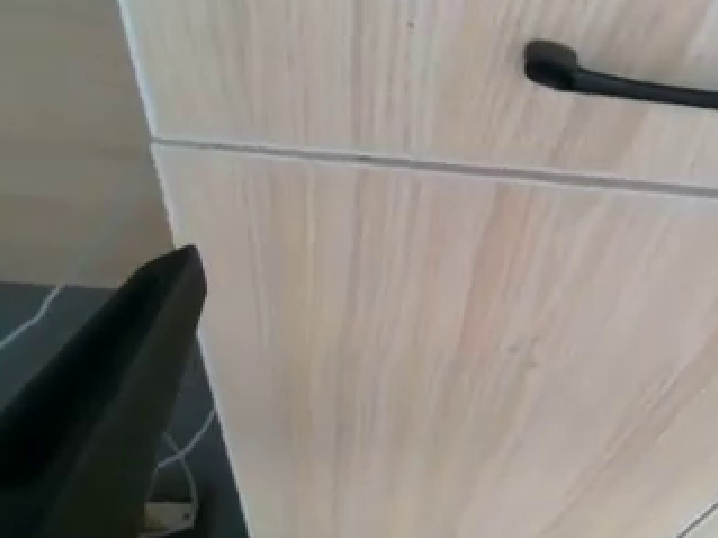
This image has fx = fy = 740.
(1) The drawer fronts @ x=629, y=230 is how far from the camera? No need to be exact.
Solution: 41 centimeters
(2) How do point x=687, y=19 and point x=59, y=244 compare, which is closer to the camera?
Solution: point x=687, y=19
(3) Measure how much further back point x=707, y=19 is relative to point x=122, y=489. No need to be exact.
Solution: 21 centimeters
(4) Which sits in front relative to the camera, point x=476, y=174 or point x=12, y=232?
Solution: point x=476, y=174
